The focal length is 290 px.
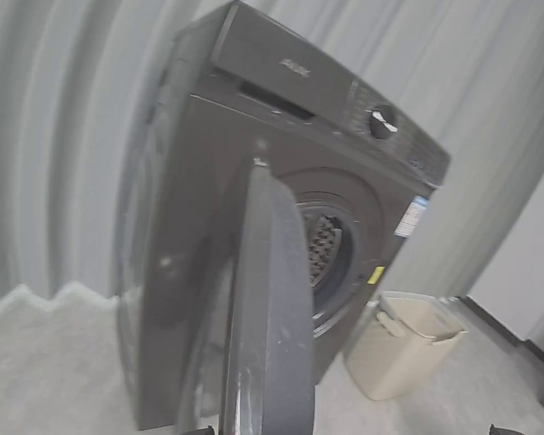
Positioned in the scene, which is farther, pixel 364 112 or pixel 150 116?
pixel 150 116

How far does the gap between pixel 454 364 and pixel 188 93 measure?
68.03 inches

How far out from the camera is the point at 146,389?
519 millimetres

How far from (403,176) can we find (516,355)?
7.578ft

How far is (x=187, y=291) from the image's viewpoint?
18.56 inches

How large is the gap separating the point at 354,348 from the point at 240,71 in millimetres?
992

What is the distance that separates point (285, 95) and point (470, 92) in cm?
129.7

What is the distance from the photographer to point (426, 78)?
107.9 centimetres

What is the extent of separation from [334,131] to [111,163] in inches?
25.61

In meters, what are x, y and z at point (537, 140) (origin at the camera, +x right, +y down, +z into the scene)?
(1.866, -0.699, 1.593)

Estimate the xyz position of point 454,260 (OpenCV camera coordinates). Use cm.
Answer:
(135.9, 27.9, 188.7)

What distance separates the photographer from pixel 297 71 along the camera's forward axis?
390mm

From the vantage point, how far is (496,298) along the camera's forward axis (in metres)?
2.09

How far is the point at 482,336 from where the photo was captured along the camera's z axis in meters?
1.77

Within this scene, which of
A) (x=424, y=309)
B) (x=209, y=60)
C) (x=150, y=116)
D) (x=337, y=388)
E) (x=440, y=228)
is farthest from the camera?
(x=440, y=228)

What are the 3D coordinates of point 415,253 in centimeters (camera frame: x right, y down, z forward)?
(85.9, 19.6, 161.5)

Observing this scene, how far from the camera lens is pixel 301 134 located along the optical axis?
44.0 cm

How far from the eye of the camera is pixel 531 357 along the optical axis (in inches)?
67.99

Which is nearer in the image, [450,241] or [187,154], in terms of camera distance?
[187,154]

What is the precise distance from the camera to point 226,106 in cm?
38.1

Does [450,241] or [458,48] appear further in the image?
[450,241]

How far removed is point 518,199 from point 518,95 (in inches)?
39.59

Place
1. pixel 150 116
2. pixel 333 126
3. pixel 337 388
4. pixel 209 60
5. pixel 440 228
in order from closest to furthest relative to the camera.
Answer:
pixel 209 60 → pixel 333 126 → pixel 150 116 → pixel 337 388 → pixel 440 228
